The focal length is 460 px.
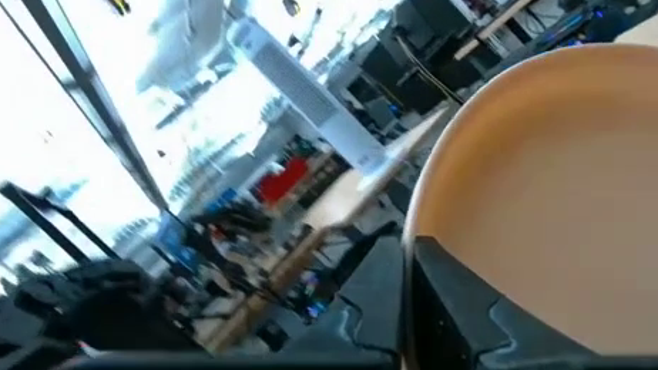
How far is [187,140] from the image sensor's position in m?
4.677

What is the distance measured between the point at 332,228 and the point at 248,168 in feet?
8.927

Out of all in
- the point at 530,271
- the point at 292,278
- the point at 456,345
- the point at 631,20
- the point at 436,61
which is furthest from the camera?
the point at 436,61

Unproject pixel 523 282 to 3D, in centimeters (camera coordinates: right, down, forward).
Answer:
(5.6, 2.8, 13.0)

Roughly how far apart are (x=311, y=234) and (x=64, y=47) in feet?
5.143

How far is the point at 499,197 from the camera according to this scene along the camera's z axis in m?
0.138

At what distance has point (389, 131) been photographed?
4484 millimetres

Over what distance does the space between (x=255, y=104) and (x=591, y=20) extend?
315.7 centimetres

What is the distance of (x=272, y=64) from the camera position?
7.079 ft

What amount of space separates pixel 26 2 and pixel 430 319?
2.430 m

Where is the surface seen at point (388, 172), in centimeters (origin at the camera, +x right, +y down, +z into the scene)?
(26.7, -5.5, 205.9)

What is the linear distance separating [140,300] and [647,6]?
338.9 centimetres

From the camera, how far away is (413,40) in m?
4.205

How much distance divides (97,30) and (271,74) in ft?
6.129

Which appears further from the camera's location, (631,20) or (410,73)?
(410,73)

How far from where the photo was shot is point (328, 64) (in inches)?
195.70

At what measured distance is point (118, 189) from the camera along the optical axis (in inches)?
178.43

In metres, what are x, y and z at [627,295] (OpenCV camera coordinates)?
(0.085, 0.032, 0.126)

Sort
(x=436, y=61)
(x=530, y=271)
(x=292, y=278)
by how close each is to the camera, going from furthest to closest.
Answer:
(x=436, y=61) → (x=292, y=278) → (x=530, y=271)

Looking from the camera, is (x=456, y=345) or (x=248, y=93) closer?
(x=456, y=345)

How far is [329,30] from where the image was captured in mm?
4939

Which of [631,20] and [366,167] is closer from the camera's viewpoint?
[366,167]

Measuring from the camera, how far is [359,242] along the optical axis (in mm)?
2720
